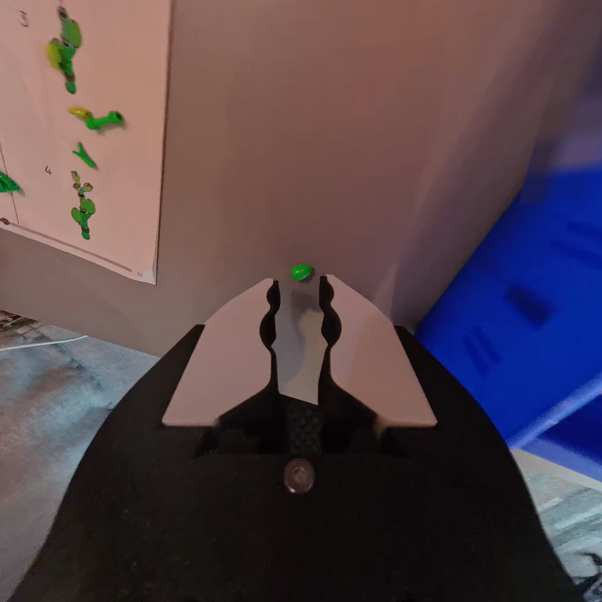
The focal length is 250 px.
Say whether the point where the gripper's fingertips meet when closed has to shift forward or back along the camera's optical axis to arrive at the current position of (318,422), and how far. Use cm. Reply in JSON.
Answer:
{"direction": "forward", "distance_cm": 9.3}

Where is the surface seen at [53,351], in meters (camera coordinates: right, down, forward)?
(-0.238, 0.049, 0.243)

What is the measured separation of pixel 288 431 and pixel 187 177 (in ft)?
0.721

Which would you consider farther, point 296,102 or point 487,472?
point 296,102

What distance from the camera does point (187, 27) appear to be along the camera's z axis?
11.2 centimetres

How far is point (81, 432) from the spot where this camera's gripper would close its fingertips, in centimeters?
24.1

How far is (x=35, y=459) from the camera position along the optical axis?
0.194 m

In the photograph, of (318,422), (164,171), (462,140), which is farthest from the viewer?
(318,422)

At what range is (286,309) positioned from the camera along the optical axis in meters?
0.180

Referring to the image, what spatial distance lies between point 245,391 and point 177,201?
0.434ft

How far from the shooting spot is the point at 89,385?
0.800 ft

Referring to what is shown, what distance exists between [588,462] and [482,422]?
0.142m

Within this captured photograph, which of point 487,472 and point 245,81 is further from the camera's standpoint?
point 245,81

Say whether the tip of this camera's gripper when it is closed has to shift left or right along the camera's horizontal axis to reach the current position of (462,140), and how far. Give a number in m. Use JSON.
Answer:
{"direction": "right", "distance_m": 0.078}

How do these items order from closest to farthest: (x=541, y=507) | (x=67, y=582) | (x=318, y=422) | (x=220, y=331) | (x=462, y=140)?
1. (x=67, y=582)
2. (x=220, y=331)
3. (x=462, y=140)
4. (x=318, y=422)
5. (x=541, y=507)

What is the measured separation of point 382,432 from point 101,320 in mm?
237

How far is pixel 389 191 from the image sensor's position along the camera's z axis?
134mm

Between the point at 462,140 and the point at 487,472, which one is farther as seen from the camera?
the point at 462,140

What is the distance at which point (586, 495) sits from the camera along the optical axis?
129.8 centimetres

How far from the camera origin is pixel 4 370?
0.216m

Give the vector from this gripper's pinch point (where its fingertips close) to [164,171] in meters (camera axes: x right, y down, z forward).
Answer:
(-0.076, -0.063, 0.001)

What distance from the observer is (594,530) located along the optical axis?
1442 millimetres

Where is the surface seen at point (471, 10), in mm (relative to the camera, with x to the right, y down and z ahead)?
(67, -113, 99)

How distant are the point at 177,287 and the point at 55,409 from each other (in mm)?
162

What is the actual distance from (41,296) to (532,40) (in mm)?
336

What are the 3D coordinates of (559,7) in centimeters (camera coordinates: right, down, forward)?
(9.7, -11.1, 9.5)

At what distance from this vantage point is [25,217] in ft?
0.559
